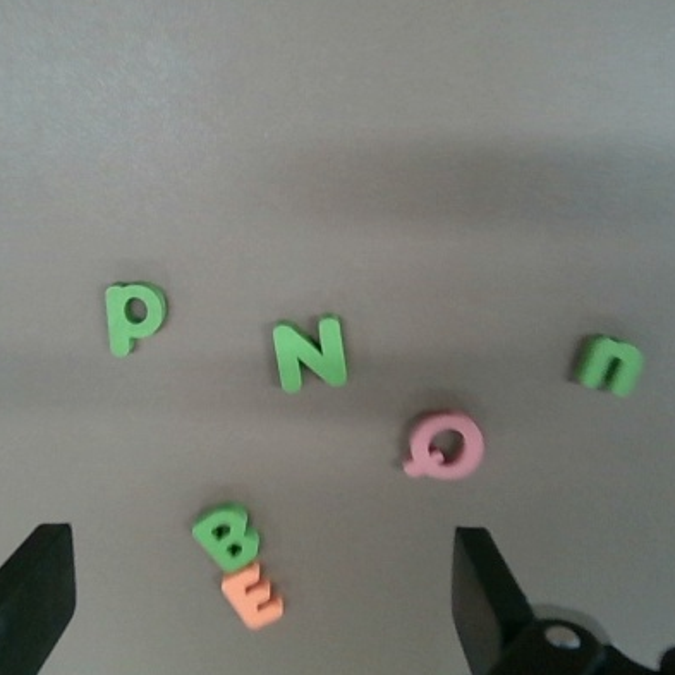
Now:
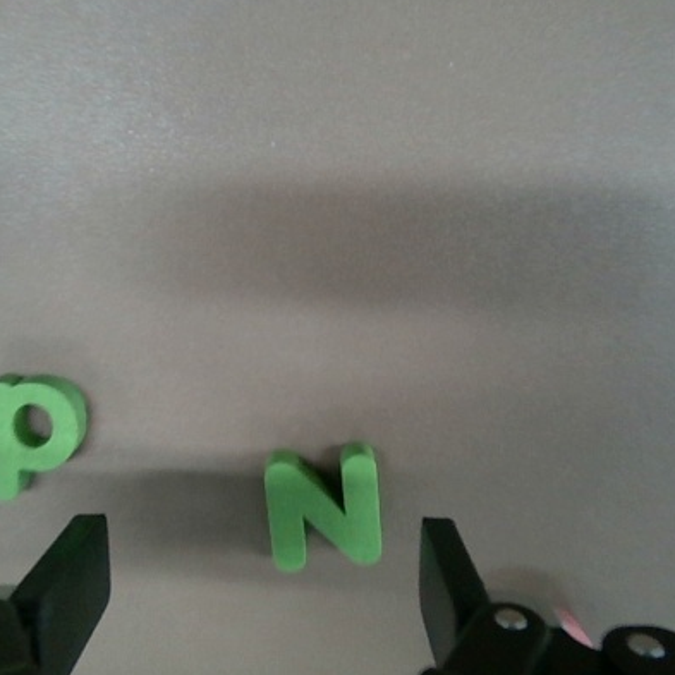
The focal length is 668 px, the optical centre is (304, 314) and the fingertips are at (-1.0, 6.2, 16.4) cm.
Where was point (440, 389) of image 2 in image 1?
[377, 277]
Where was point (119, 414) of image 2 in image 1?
[185, 302]
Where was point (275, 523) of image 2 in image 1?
[281, 362]
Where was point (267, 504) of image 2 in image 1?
[276, 351]
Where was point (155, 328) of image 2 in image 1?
[205, 249]
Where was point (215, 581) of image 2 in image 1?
[247, 401]
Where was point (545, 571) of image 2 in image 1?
[449, 389]
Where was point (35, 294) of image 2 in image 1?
[131, 233]
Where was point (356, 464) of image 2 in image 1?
[327, 324]
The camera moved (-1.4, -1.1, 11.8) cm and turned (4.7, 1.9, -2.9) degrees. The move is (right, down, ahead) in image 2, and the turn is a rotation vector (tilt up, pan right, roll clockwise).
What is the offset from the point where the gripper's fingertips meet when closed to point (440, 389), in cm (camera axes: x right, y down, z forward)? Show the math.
Match in image 1: (377, 277)
Lens distortion: small
With the camera's turn undone = (377, 277) rotated by (-4.7, -1.9, 2.9) degrees = (355, 335)
Disparity in x = 355 - 440 = -85 px
Pixels from centre = 355 - 304 = 51 px
Depth = (focal length · move right - pixels from centre · move ahead) / disparity = (668 · (-1.4) - 51 · 11.8) / (-85) = (-935.2 - 601.8) / (-85) = -1537 / (-85) = 18.1 cm
Right of the camera = (x - centre x) · depth / focal length = (440 - 304) · 18.1 / 668 = 3.7 cm
Down from the camera = (y - centre y) · depth / focal length = (389 - 314) · 18.1 / 668 = 2.0 cm
Offset = (right, down, depth) - fingertips = (3.7, 2.0, 18.1) - (-1.0, 6.2, 16.4) = (4.7, -4.2, 1.7) cm
Between the fingers? no
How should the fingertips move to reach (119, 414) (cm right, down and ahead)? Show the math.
Match in image 1: (185, 302)
Lens distortion: small
With the camera's turn undone = (185, 302) rotated by (-4.7, -1.9, 2.9) degrees = (161, 350)
Disparity in y = 350 - 414 = -64 px
Pixels from centre = 350 - 314 = 36 px
Depth = (focal length · move down - pixels from centre · move ahead) / disparity = (668 · (-1.1) - 36 · 11.8) / (-64) = (-734.8 - 424.8) / (-64) = -1159.6 / (-64) = 18.1 cm
Right of the camera = (x - centre x) · depth / focal length = (119 - 304) · 18.1 / 668 = -5.0 cm
Down from the camera = (y - centre y) · depth / focal length = (414 - 314) · 18.1 / 668 = 2.7 cm
Offset = (right, down, depth) - fingertips = (-5.0, 2.7, 18.1) - (-1.0, 6.2, 16.4) = (-4.0, -3.5, 1.7) cm
Between the fingers? no
